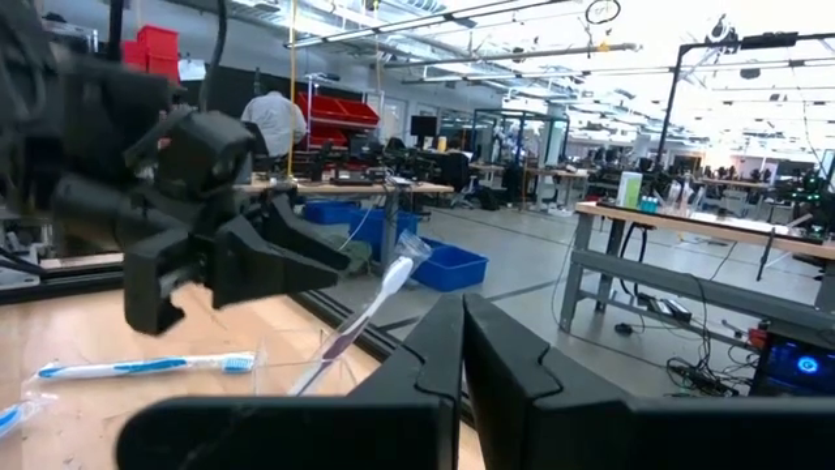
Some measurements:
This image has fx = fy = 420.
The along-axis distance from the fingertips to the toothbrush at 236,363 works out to 0.263 m.
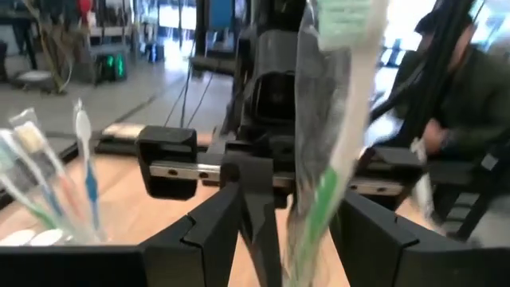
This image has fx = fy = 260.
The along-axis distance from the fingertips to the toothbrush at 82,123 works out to 0.192 m.
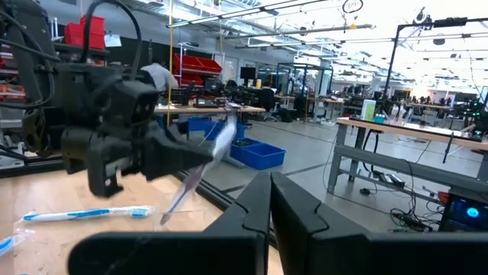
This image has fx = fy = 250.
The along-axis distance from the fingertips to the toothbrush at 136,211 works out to 0.265 m.
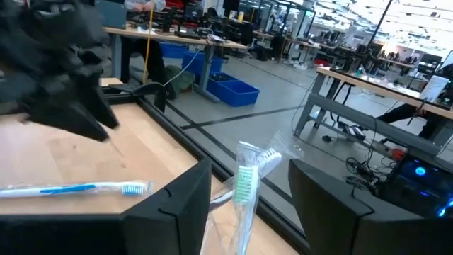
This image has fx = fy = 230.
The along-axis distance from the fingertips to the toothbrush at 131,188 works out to 0.179 m.
